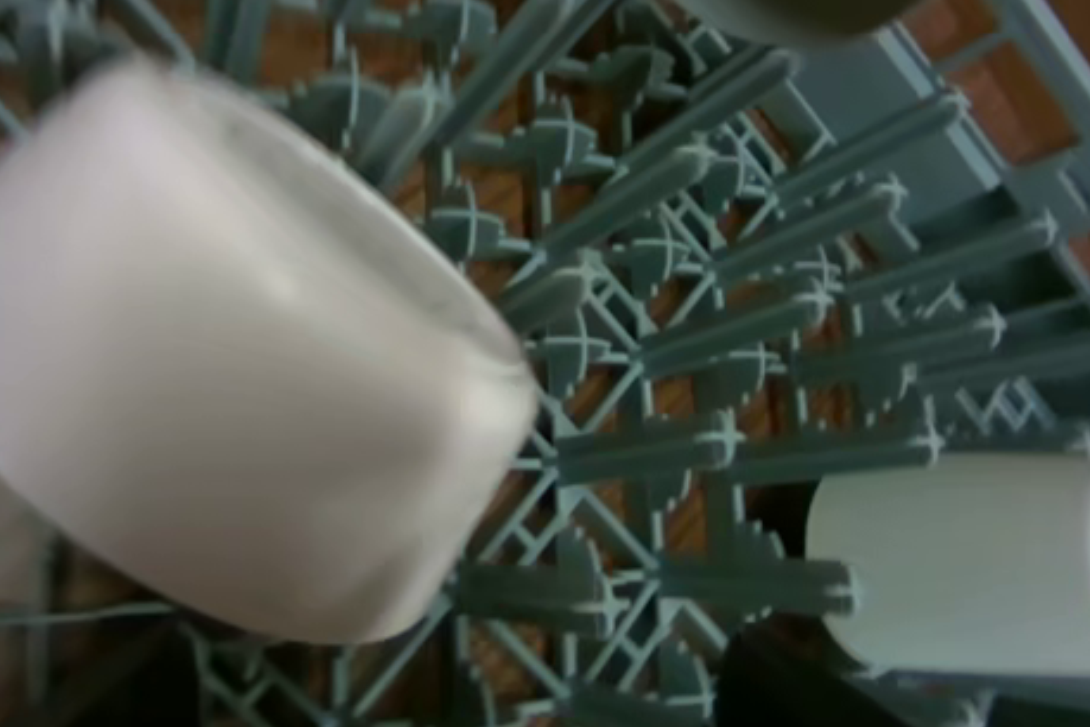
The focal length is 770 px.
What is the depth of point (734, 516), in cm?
27.2
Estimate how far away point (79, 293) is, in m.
0.113
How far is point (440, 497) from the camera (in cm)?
13.5
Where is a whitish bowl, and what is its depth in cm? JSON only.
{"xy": [212, 348], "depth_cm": 11.5}
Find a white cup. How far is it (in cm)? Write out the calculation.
Position in the image: (1005, 561)
Opposite edges: (1010, 676), (1015, 455)
Span in the image = sqrt((1015 - 1010)**2 + (676 - 455)**2) = 221 px
True span ~ 6.4 cm
Distance from the camera = focal length * true span / span in the image = 770 * 6.4 / 221 = 22.3 cm
